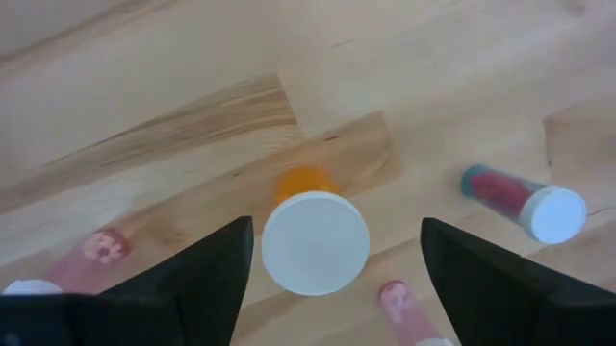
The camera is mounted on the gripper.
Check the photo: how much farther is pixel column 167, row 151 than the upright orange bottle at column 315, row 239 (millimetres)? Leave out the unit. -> 47
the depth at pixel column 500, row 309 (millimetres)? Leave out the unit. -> 68
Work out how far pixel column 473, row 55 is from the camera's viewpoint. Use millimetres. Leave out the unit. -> 174
